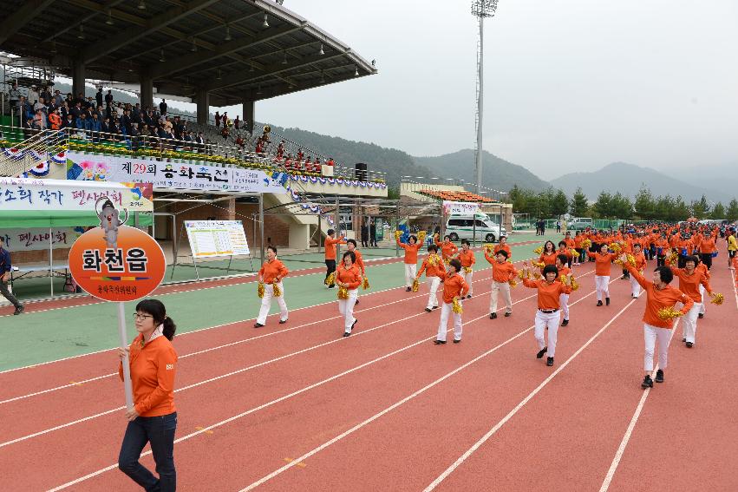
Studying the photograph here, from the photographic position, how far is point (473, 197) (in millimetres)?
45844

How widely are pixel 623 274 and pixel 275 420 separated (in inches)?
674

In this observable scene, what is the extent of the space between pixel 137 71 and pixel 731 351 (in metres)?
35.5

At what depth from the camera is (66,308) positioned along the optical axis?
12.7 m

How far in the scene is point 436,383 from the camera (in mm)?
7316

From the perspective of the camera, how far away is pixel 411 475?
189 inches

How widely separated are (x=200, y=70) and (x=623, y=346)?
105 ft

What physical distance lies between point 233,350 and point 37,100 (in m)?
20.2

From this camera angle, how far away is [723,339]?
1003 cm

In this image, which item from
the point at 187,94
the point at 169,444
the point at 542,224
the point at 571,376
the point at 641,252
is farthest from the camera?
the point at 542,224

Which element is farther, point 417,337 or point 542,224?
point 542,224

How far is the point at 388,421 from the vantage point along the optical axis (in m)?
6.02

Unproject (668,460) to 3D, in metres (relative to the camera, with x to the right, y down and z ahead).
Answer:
(3.00, 2.15, 5.13)

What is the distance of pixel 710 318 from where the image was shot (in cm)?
1209

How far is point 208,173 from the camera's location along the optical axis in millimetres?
23797

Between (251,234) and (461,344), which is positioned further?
(251,234)

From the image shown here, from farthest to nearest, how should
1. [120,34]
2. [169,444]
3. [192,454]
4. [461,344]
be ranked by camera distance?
[120,34] → [461,344] → [192,454] → [169,444]

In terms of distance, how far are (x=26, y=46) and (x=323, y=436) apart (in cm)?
3200

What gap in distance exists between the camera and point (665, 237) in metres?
23.0

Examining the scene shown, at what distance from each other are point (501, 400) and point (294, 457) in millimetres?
2944

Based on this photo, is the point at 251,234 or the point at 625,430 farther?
the point at 251,234

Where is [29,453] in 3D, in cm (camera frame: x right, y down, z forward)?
(-347, 212, 522)

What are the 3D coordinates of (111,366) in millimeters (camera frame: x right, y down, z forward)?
(-4057, 1899, 8055)
